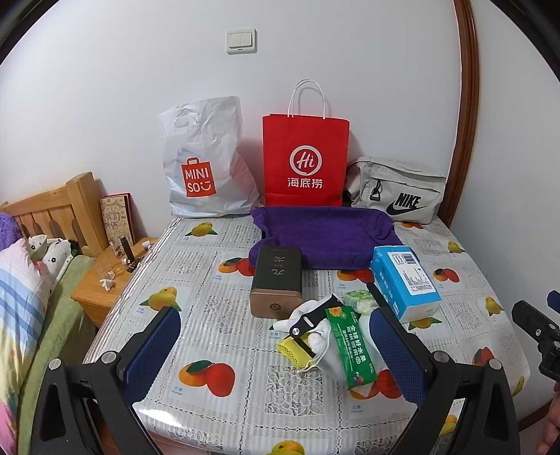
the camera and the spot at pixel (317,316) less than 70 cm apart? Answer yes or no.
yes

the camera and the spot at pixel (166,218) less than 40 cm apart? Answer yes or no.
no

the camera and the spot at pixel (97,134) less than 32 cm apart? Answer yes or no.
no

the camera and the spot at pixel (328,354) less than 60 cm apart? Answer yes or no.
yes

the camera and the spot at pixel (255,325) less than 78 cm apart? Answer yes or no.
yes

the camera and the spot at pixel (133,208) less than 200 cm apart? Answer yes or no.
yes

